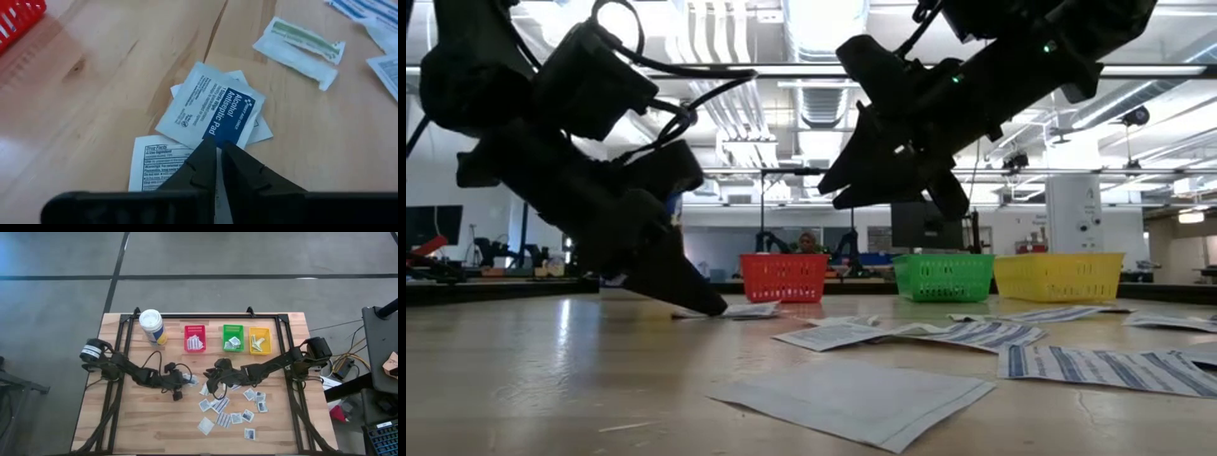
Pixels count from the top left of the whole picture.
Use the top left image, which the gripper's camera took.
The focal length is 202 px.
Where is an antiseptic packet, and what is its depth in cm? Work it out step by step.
Location: (214, 109)
Endpoints: (175, 93), (252, 129)
Size in the image = √((252 − 175)² + (129 − 93)²) = 85 px
Actual size ≈ 5.1 cm
Distance = focal length × actual size / size in the image = 202 × 5.1 / 85 = 12.1 cm
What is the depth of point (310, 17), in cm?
17.2
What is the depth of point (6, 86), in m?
0.132
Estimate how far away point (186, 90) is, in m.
0.127
